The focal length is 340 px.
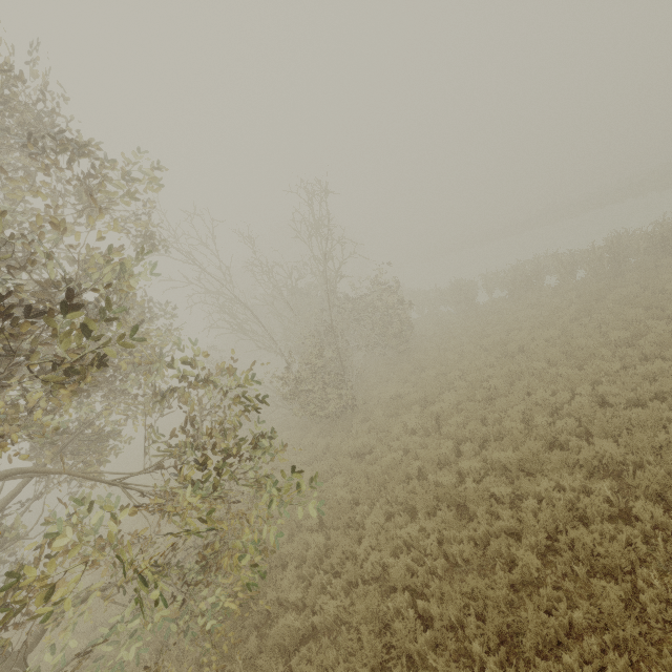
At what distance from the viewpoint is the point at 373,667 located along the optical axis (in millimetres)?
5652

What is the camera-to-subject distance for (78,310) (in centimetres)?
269

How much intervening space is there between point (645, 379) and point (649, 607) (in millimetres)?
6198

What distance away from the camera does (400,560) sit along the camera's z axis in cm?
703

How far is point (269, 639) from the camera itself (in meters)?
6.40

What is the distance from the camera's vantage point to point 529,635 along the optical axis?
506 centimetres

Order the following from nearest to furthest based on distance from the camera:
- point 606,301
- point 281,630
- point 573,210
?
point 281,630, point 606,301, point 573,210

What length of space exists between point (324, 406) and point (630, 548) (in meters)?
10.2

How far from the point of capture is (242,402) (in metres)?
4.58

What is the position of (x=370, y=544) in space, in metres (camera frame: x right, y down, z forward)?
(0.78, 4.76, 7.67)

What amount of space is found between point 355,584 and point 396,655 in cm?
196

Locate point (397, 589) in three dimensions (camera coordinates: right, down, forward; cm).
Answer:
(126, 521, 690)

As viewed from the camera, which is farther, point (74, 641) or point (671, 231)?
point (671, 231)

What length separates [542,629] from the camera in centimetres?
507

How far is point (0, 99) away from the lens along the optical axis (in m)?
4.81

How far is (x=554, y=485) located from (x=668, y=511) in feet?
5.68

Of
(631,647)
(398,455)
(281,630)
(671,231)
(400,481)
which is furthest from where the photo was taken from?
(671,231)

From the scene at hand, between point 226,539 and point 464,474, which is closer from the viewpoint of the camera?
point 226,539

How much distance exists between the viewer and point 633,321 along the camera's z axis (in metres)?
12.2

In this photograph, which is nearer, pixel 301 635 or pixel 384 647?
pixel 384 647

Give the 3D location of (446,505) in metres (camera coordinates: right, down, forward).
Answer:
(2.59, 3.96, 7.84)
